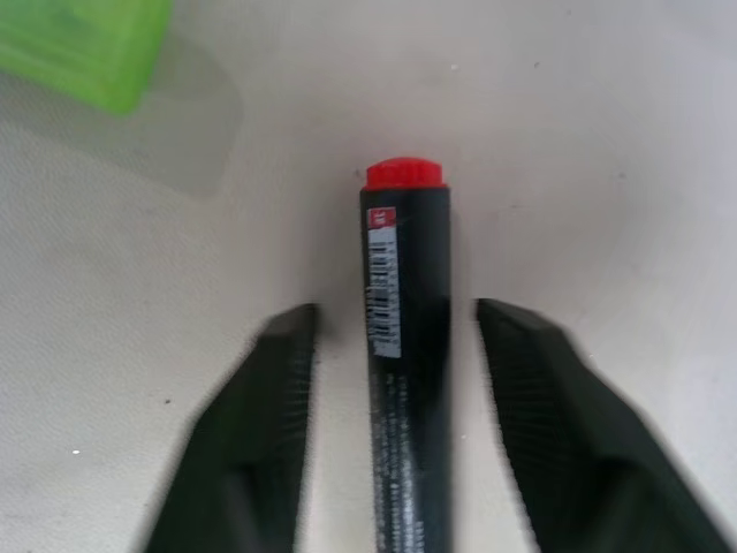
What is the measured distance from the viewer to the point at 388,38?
9.3cm

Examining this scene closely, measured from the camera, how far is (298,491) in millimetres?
79

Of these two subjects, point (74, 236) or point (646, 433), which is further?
point (74, 236)

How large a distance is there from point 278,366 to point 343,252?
1.32 inches

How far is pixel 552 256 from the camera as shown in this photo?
10.4 centimetres

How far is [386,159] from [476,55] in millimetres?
29

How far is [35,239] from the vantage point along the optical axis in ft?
0.293

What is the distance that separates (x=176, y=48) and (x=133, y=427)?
3.16 inches

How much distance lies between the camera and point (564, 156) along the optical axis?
0.102 metres

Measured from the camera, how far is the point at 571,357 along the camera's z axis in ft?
0.238

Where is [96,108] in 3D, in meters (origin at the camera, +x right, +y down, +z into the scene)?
(-0.051, -0.032, 0.087)

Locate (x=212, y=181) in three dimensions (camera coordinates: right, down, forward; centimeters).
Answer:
(-3.1, -2.0, 9.4)

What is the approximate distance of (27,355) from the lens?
94 millimetres

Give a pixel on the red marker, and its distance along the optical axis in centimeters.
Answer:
(405, 347), 9.0 centimeters

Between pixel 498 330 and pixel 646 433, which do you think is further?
pixel 498 330

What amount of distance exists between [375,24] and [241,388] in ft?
0.248

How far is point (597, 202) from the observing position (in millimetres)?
104
